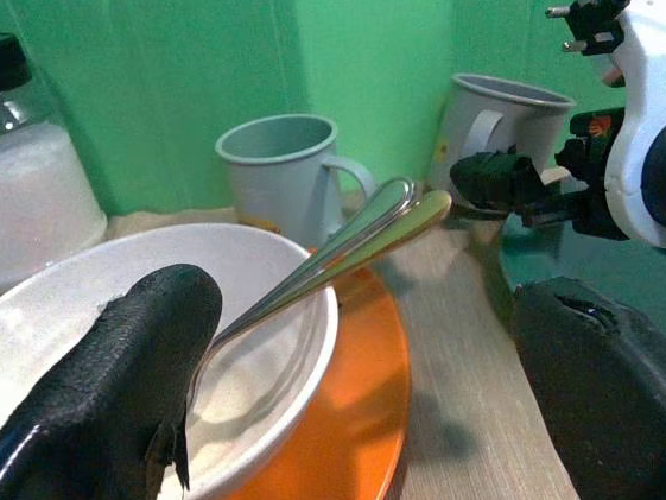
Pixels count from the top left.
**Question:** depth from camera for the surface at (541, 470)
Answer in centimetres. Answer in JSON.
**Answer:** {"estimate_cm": 19}

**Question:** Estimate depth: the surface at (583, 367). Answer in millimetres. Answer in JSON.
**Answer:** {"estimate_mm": 76}

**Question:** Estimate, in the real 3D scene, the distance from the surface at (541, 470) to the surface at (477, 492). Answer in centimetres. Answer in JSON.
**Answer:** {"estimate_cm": 3}

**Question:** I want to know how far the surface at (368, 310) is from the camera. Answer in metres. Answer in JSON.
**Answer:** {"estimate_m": 0.26}

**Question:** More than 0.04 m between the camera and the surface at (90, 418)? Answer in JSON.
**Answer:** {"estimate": true}

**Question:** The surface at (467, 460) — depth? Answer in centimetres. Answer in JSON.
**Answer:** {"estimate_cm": 20}

